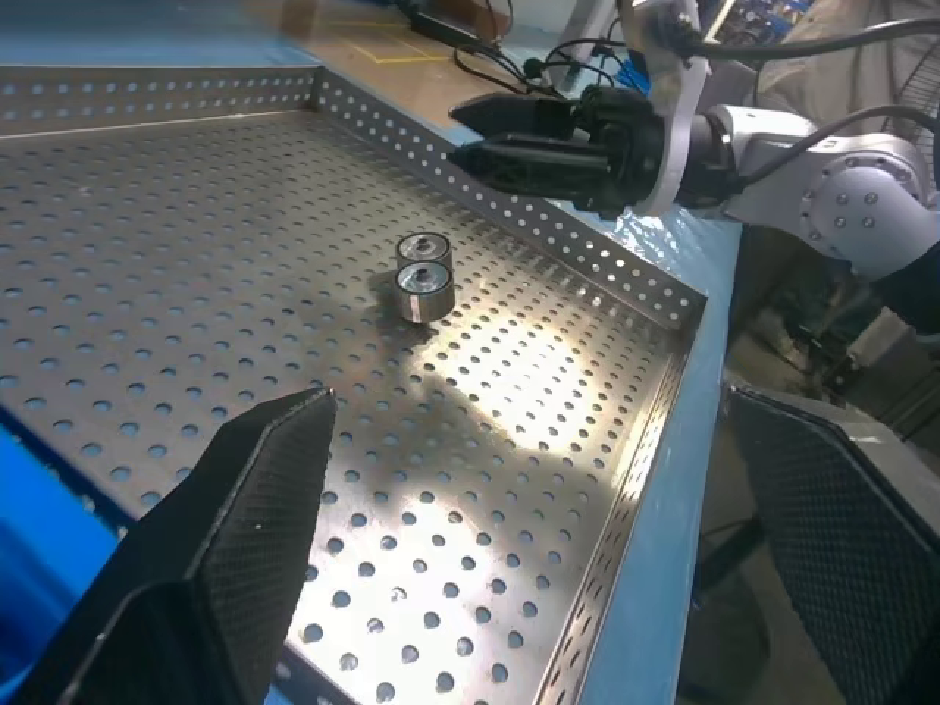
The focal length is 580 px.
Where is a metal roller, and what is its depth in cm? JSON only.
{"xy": [422, 282], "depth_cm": 32.2}
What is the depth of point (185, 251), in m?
0.296
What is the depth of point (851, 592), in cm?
7.0
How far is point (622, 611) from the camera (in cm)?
23.9
